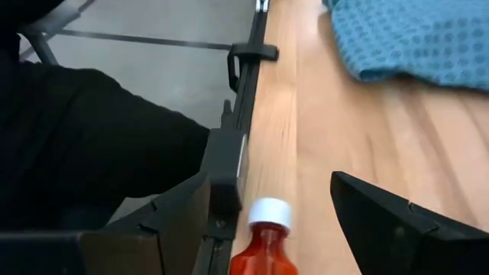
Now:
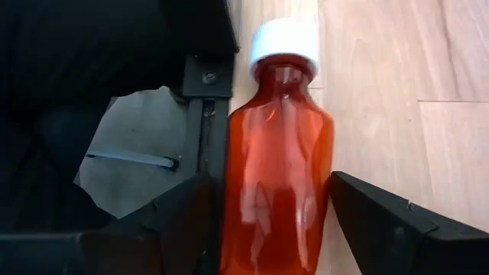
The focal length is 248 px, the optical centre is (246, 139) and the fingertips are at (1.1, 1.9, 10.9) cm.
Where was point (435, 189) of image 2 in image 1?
out of view
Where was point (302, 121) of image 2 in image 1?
[277, 269]
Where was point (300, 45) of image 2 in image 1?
[282, 218]
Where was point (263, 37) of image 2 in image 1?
[258, 208]
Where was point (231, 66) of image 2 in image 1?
[236, 218]
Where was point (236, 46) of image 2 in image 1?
[240, 207]
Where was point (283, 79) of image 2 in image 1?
[268, 239]
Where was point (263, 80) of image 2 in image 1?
[257, 237]
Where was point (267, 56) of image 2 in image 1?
[260, 221]
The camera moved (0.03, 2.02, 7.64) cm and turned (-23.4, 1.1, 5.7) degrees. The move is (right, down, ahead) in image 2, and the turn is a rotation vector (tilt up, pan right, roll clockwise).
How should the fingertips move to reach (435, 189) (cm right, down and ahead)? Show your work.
In image 1: out of view, so can't triangulate
Estimated depth ≈ 10.1 cm
Right of the camera = (x - centre x) × depth / focal length = (435 - 246) × 10.1 / 248 = 7.7 cm
Down from the camera = (y - centre y) × depth / focal length = (189 - 139) × 10.1 / 248 = 2.0 cm
Offset = (right, down, depth) - fingertips = (7.7, 2.0, 10.1) - (1.1, 1.9, 10.9) = (6.6, 0.1, -0.8) cm
If I closed now, would that point be between the fingertips? no
